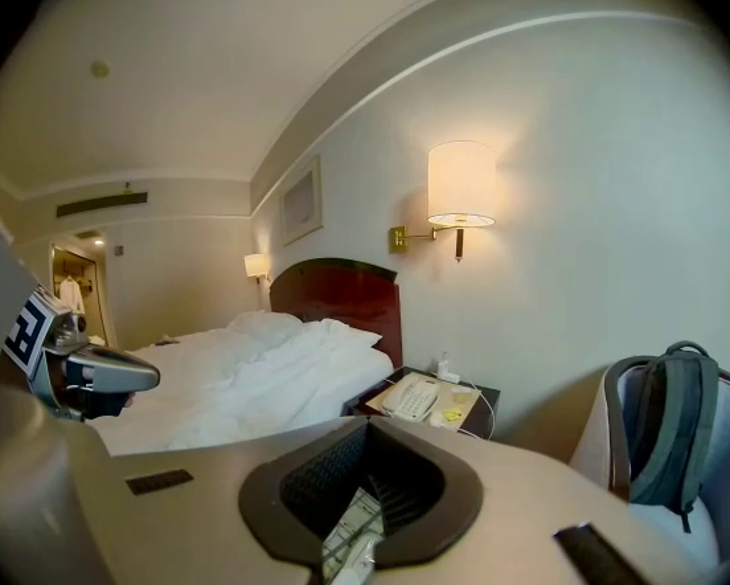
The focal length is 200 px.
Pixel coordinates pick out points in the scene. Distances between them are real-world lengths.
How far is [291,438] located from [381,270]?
1.054 meters

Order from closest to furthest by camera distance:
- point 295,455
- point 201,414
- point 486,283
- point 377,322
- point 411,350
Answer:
1. point 295,455
2. point 201,414
3. point 486,283
4. point 411,350
5. point 377,322

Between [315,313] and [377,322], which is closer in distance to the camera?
[377,322]

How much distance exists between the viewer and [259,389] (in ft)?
2.031

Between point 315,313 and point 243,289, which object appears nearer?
point 315,313

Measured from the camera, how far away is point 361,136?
111.6 cm

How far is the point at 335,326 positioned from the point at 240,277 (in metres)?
2.511

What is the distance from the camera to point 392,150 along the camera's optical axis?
976 millimetres

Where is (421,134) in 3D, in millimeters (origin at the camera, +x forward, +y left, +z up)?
(847, -271, 788)

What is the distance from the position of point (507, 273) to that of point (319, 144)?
1.626 meters

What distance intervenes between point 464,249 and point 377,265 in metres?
0.494

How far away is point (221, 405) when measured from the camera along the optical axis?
518 mm

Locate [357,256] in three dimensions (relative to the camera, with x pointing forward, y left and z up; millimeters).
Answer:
(1245, 45, 228)

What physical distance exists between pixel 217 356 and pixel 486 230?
1.525 meters

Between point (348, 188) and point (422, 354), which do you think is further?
point (348, 188)

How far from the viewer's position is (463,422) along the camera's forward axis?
0.543 metres

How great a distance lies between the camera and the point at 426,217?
89.5cm

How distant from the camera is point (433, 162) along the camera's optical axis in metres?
0.625

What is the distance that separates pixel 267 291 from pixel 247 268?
410 millimetres

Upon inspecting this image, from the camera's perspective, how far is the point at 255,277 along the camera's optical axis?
2752mm

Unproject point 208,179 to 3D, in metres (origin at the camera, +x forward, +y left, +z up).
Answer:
(2.399, 2.345, 1.768)

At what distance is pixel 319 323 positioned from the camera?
3.534 feet

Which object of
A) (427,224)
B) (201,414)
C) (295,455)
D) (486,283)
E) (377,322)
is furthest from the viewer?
(377,322)
